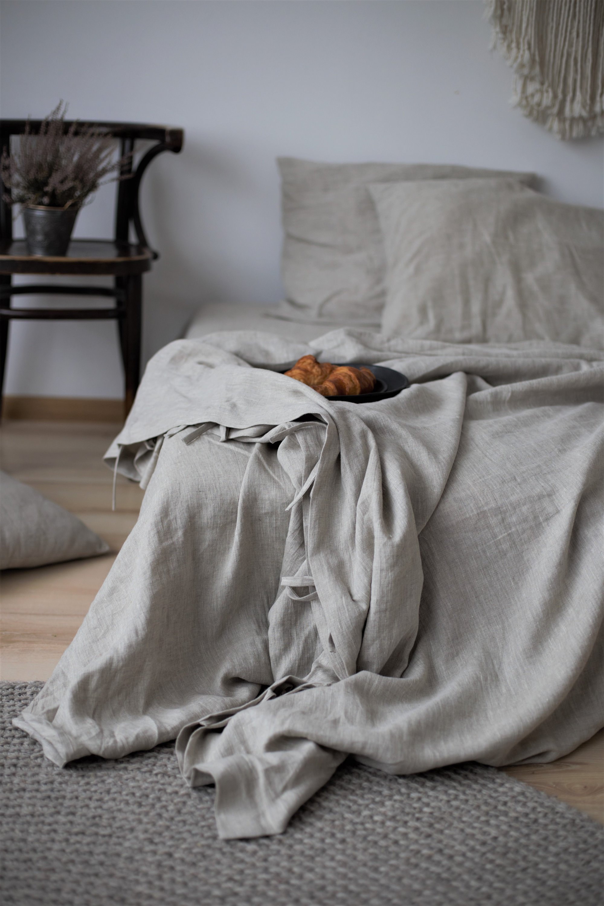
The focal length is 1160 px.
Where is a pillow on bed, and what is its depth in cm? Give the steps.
Pixel: (342, 236)
Endpoints: (284, 317), (395, 165)
Apparent span = √((395 - 284)² + (317 - 165)²) = 188 px
Real span ≈ 53.8 cm
Distance from the camera = focal length · real span / apparent span = 1160 · 53.8 / 188 = 332.0 cm
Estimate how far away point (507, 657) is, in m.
2.161
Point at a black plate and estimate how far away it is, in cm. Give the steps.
Pixel: (382, 383)
Endpoints: (281, 373), (408, 385)
Apparent span = √((408 - 281)² + (385 - 373)²) = 128 px
Real span ≈ 27.4 cm
Distance from the camera = focal length · real span / apparent span = 1160 · 27.4 / 128 = 248.3 cm
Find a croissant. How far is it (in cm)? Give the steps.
Pixel: (332, 377)
Endpoints: (285, 371), (374, 385)
Apparent span = √((374 - 285)² + (385 - 371)²) = 90 px
Real span ≈ 18.5 cm
Distance from the camera = focal length · real span / apparent span = 1160 · 18.5 / 90 = 238.4 cm
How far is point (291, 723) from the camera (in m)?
2.021
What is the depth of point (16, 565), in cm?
260.4
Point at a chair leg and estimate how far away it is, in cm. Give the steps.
Pixel: (132, 336)
Endpoints: (127, 414), (134, 274)
Apparent span = √((134 - 127)² + (414 - 274)²) = 140 px
Real span ≈ 38.3 cm
Distance from the camera = focal length · real span / apparent span = 1160 · 38.3 / 140 = 317.3 cm
